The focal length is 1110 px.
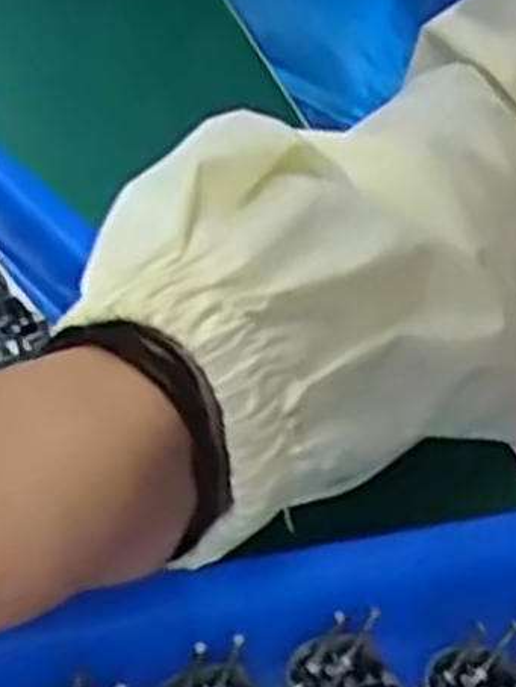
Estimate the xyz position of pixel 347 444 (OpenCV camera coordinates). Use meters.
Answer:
(0.019, 0.022, 0.239)

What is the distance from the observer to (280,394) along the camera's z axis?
0.721 feet

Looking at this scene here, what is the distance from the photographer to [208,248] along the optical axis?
22.9cm

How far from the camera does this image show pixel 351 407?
0.240 m

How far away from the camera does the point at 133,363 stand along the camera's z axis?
7.88 inches

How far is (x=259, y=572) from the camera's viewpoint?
234mm

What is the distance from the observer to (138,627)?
22.0 cm

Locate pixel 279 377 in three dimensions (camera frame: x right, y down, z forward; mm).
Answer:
(4, 7, 220)

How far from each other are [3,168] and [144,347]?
0.202 meters

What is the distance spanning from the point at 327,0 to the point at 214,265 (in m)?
0.459

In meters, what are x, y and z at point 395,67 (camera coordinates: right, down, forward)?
(0.078, -0.156, 0.642)

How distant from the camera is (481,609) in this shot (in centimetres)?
25.6

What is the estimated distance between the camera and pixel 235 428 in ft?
0.683

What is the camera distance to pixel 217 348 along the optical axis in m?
0.207
